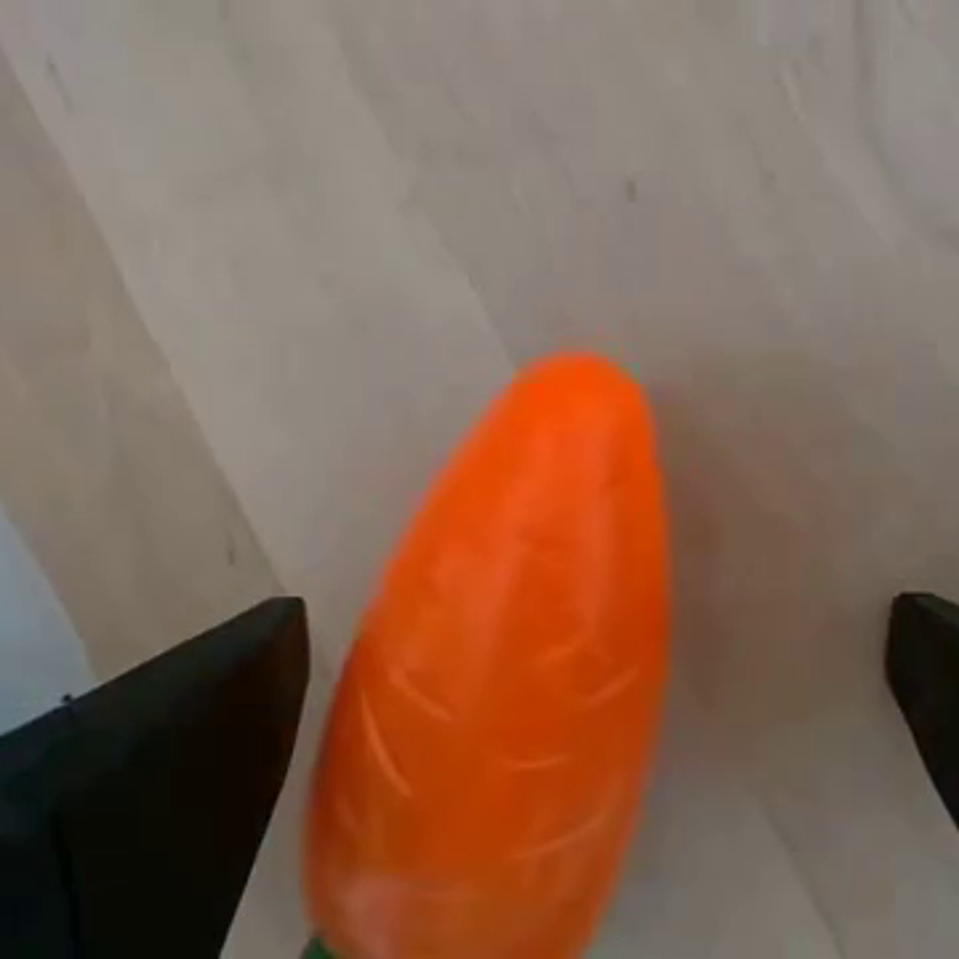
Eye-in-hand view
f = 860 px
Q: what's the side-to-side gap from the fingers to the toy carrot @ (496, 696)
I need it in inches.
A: left: 0.5 inches
